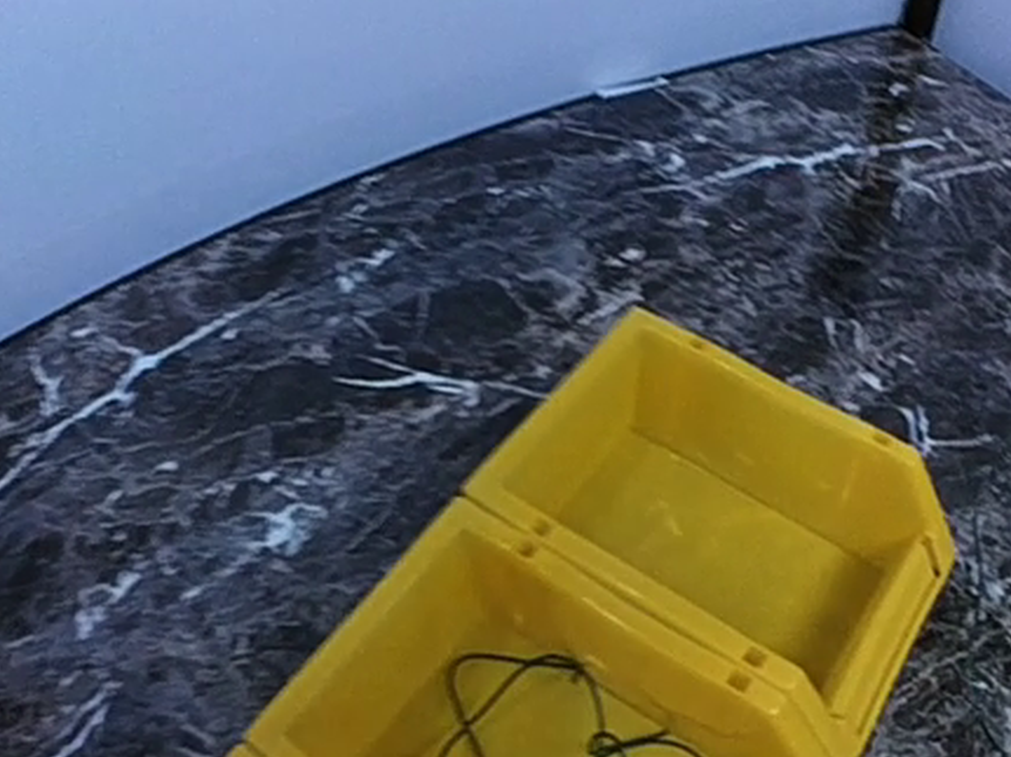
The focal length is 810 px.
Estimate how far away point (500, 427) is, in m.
0.410
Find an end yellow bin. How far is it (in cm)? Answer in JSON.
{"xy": [770, 523], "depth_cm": 38.0}
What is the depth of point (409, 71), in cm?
52.1
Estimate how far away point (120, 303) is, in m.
0.459
